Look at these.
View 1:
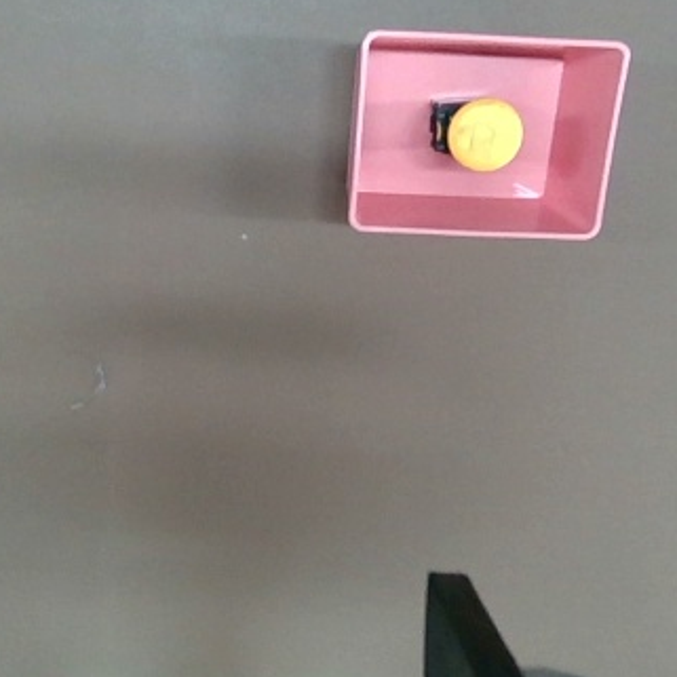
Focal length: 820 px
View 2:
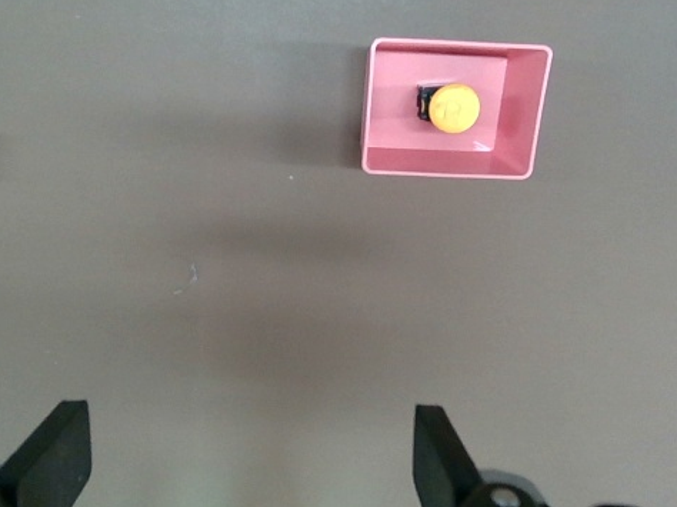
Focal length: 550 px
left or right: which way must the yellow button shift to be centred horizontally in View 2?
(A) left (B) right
A
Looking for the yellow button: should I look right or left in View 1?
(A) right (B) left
A
